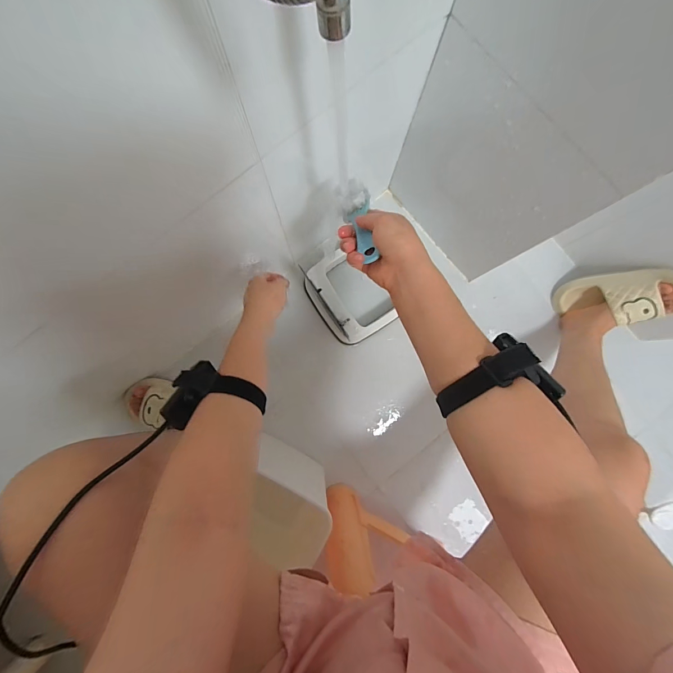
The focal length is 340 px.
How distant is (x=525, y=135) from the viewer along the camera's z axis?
0.431m

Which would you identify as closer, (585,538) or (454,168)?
(585,538)

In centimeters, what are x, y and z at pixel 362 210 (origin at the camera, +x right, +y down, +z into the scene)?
(3.2, -15.6, 41.7)

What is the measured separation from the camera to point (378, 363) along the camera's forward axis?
0.770m

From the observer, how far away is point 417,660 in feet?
0.729

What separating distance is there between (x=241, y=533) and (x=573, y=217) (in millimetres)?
539

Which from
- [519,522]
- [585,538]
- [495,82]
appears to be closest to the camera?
[585,538]

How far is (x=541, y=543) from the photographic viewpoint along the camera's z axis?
0.712 ft

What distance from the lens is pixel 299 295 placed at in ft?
2.424

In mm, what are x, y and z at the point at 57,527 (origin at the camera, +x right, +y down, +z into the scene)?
(-222, 152, 268)

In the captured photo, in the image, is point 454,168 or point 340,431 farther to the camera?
point 340,431

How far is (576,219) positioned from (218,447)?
0.519 m

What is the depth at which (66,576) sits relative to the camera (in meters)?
0.266

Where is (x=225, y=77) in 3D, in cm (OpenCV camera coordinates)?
(-8.9, -20.9, 27.2)

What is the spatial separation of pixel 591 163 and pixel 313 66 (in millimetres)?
435

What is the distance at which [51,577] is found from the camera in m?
0.259

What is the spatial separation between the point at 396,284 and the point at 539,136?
28.1 centimetres

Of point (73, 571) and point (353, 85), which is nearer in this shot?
point (73, 571)

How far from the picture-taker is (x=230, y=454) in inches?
11.20

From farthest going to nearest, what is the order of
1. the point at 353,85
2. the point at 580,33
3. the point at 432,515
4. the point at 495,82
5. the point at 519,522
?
the point at 432,515 > the point at 353,85 > the point at 495,82 > the point at 580,33 > the point at 519,522

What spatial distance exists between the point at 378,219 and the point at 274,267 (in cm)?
37.8

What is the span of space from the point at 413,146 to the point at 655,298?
545mm

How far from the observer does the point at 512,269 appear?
770 mm
